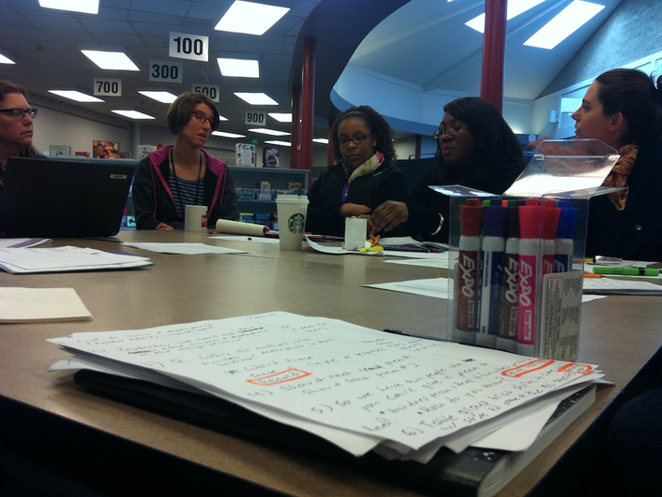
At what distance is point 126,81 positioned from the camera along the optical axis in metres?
8.01

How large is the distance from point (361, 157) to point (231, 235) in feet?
3.25

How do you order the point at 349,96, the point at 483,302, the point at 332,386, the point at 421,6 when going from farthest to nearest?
the point at 349,96
the point at 421,6
the point at 483,302
the point at 332,386

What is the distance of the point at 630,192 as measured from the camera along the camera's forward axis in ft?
6.05

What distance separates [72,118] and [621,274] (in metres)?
11.4

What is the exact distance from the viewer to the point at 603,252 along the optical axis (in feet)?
5.32

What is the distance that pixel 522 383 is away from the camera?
13.1 inches

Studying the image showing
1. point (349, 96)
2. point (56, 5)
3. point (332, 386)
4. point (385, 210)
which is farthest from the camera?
point (349, 96)

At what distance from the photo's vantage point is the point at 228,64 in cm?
704

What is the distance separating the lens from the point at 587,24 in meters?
9.48

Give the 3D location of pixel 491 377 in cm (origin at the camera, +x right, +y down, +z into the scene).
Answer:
(11, 9, 34)

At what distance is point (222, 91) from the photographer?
874cm

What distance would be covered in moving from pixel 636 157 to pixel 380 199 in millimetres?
1144

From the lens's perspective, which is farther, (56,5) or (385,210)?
(56,5)

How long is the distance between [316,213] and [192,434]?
225cm

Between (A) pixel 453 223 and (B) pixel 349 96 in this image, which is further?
(B) pixel 349 96

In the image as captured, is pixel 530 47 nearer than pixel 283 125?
Yes

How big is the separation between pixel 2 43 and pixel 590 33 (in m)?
10.1

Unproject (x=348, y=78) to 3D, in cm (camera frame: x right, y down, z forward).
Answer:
(35, -336, 974)

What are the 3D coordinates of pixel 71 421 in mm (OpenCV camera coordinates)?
(-148, 98, 280)

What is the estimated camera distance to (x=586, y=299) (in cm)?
75

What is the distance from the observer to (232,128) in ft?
42.1

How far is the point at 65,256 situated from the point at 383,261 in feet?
2.38
